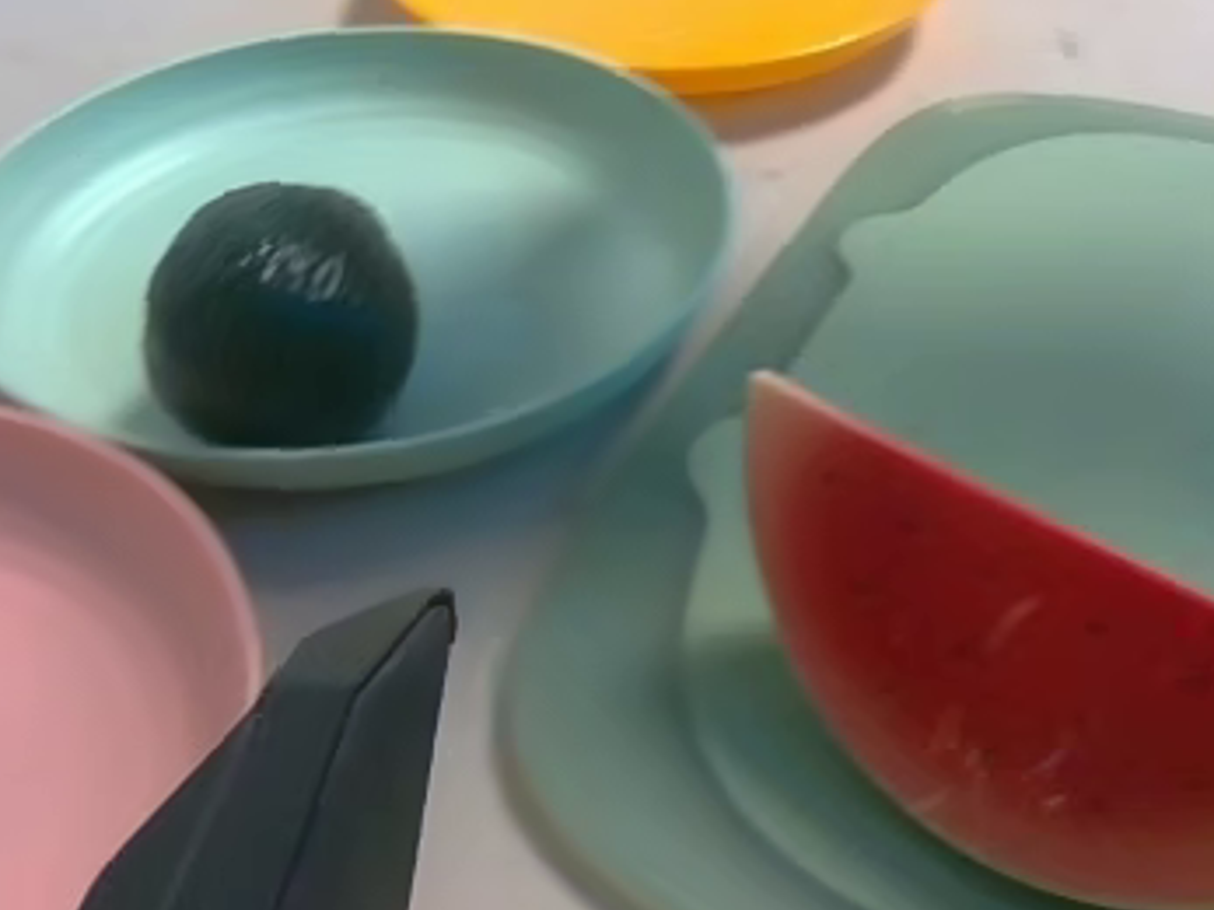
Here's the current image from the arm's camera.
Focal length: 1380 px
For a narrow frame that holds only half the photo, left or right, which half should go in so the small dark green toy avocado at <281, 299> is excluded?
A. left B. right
B.
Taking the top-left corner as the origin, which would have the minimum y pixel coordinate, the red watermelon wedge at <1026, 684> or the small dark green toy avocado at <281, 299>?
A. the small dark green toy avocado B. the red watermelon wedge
A.
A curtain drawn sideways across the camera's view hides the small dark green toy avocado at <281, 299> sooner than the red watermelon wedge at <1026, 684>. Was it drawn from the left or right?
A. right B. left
B.
